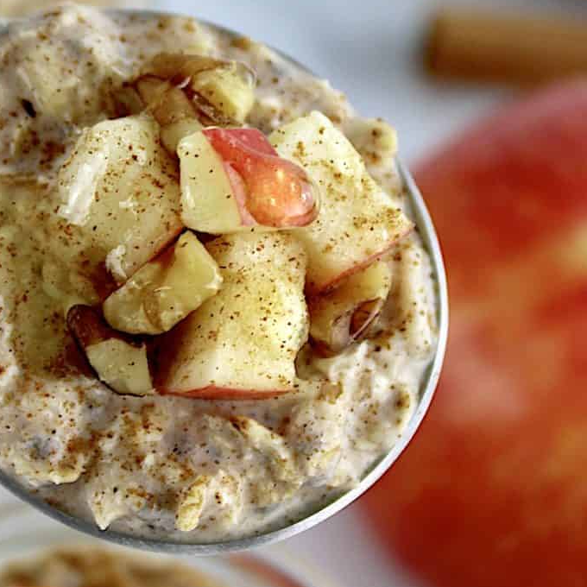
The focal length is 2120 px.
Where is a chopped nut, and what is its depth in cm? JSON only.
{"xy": [164, 289], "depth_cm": 18.9}
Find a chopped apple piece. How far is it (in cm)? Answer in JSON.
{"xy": [340, 201], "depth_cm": 19.9}
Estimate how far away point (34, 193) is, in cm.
20.0
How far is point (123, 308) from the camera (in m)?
0.191
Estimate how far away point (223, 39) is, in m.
0.214
